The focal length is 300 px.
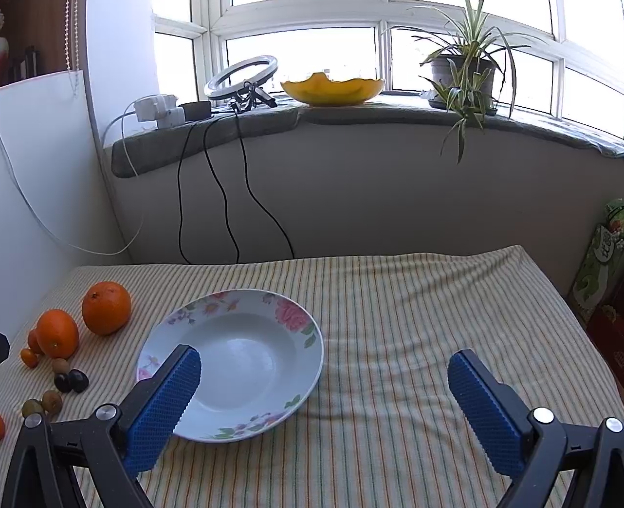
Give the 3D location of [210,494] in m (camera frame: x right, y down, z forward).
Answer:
(-0.078, 0.175, 0.159)

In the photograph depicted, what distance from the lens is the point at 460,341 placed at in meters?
0.268

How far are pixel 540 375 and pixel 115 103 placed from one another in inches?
35.16

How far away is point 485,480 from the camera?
0.473 ft

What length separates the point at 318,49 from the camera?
3.351ft

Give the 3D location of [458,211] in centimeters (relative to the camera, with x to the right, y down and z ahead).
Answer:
(27.7, -8.3, 52.0)

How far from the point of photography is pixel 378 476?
167 mm

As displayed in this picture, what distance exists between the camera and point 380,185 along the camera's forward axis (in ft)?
1.675

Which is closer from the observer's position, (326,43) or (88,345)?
(88,345)

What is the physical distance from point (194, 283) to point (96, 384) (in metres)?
0.193

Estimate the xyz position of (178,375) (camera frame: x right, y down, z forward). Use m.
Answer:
(-0.045, 0.041, 0.089)

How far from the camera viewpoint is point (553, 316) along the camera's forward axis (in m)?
0.259

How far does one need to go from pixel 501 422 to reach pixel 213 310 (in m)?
0.295

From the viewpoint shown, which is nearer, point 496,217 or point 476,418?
point 476,418

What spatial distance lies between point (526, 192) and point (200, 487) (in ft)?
2.206

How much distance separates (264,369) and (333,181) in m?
0.354

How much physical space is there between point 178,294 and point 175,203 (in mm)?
246

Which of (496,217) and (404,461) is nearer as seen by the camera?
(404,461)

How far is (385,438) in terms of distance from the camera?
0.193m

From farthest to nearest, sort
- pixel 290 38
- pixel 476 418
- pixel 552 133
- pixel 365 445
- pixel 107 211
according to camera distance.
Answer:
pixel 290 38
pixel 107 211
pixel 552 133
pixel 365 445
pixel 476 418

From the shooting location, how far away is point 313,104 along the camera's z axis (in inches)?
18.68

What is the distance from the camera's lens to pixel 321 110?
1.509 feet

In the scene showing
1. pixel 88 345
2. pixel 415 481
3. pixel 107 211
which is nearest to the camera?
pixel 415 481
